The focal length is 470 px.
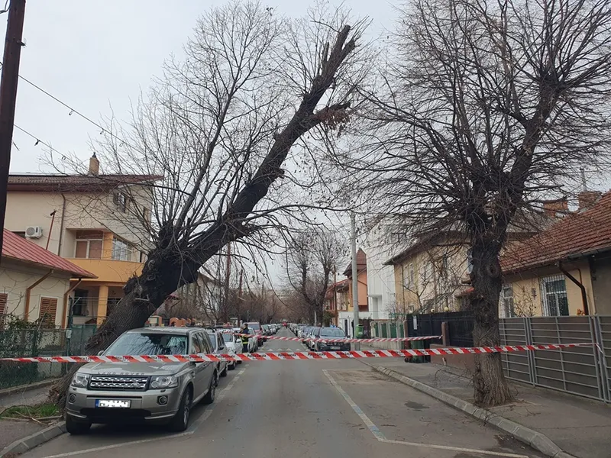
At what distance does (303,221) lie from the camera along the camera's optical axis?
38.3 ft

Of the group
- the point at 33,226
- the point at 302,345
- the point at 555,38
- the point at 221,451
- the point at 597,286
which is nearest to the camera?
the point at 221,451

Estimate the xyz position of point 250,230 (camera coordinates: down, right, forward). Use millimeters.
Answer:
(47, -1365, 11633)

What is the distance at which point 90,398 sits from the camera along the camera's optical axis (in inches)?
286

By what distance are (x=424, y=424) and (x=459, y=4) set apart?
884 cm

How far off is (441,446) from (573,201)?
587 centimetres

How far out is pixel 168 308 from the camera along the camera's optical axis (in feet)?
105

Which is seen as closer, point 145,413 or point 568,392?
point 145,413

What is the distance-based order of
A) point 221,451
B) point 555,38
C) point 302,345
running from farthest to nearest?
point 302,345
point 555,38
point 221,451

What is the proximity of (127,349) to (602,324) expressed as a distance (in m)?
9.53

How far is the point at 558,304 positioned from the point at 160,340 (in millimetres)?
11587

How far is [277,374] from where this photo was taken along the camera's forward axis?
18.0 metres

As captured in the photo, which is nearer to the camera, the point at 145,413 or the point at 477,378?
the point at 145,413

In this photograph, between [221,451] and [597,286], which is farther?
[597,286]

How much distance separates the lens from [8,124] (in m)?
7.00

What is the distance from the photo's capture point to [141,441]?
289 inches

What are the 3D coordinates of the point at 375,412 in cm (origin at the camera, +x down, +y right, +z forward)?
(389, 148, 1000)

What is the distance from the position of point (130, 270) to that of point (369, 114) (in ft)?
62.2

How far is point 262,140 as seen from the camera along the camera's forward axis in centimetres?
1210

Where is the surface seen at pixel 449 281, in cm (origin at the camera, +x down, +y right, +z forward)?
(147, 405, 1327)

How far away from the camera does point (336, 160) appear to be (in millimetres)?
11211

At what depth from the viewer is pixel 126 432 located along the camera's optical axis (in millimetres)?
7898

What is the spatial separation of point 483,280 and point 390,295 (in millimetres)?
28865
